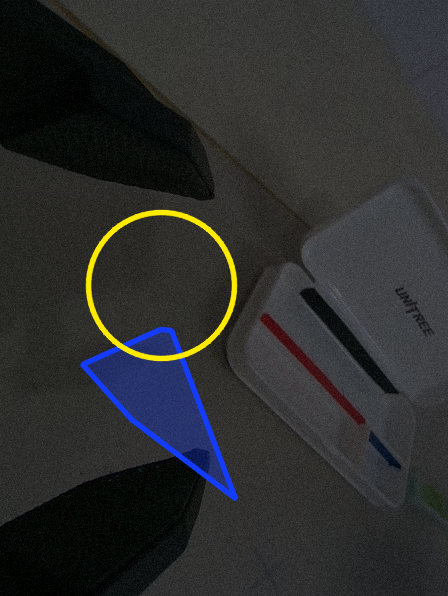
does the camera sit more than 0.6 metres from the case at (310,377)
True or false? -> false
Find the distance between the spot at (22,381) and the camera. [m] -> 0.149 metres
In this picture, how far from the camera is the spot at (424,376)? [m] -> 0.322 metres
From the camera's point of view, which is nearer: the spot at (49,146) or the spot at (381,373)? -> the spot at (49,146)
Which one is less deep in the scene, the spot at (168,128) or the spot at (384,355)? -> the spot at (168,128)
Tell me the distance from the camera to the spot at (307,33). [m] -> 0.394 metres
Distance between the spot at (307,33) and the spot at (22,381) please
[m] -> 0.429 metres
